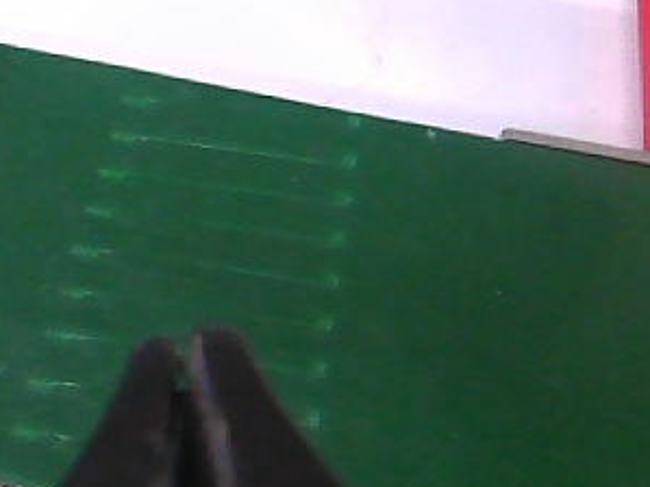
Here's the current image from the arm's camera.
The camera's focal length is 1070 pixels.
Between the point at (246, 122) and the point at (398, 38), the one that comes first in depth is the point at (246, 122).
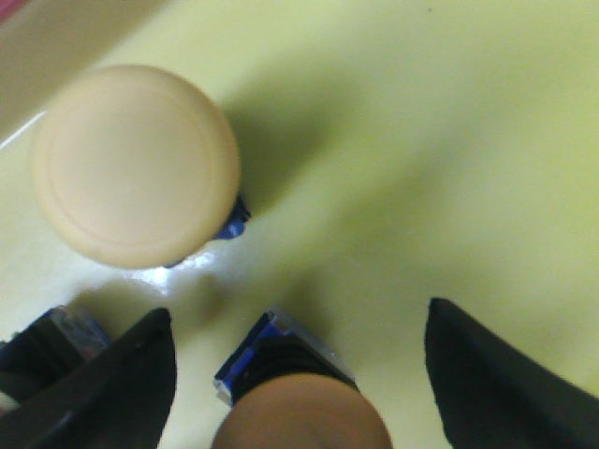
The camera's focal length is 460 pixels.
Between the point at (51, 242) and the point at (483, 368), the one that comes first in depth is the point at (483, 368).
